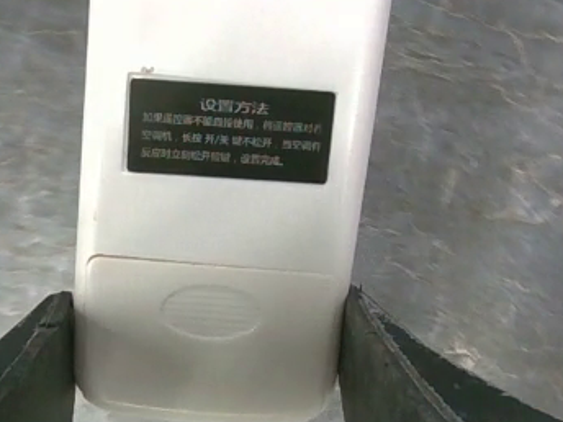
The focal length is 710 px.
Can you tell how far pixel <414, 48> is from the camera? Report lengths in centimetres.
It's 25.7 cm away.

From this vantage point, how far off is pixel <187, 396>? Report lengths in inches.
Depth: 5.4 in.

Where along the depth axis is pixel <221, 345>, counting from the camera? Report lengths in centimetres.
Somewhere near 13.6 cm.

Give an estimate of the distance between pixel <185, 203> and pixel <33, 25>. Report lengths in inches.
That's roughly 7.2 in.

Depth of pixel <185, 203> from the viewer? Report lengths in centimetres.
It's 12.9 cm away.

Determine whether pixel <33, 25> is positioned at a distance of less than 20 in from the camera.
Yes.

